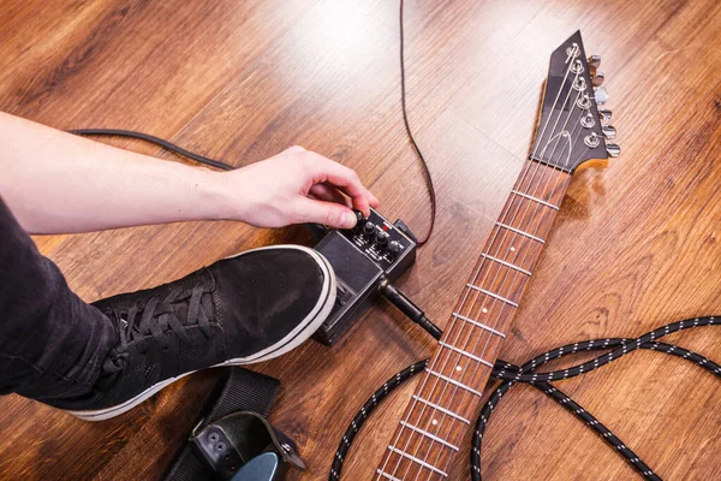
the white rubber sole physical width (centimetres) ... 10.0
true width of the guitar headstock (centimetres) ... 6.6
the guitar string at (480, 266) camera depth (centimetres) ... 88.9
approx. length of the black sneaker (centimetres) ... 29.0
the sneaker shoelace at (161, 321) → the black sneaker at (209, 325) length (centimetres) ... 4.3
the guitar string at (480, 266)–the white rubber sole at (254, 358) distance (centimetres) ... 22.9
